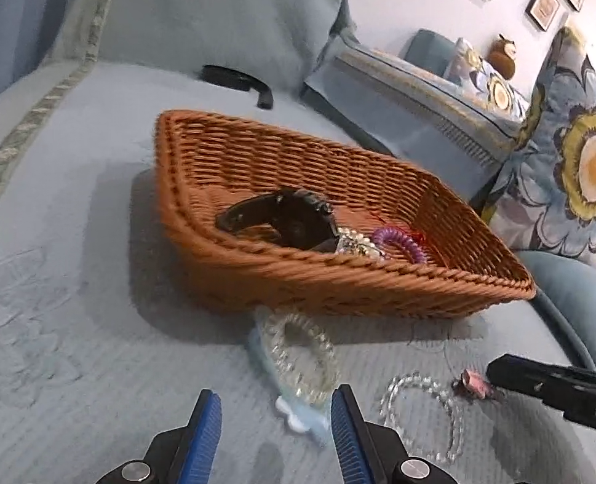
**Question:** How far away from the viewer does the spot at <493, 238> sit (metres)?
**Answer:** 0.314

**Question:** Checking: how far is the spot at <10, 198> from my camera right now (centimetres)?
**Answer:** 22.3

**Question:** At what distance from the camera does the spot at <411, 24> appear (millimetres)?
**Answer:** 1300

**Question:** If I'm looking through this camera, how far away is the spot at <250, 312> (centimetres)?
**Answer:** 21.1

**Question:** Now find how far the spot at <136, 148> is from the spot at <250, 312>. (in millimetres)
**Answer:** 238

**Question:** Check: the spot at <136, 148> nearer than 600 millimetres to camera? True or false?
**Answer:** true

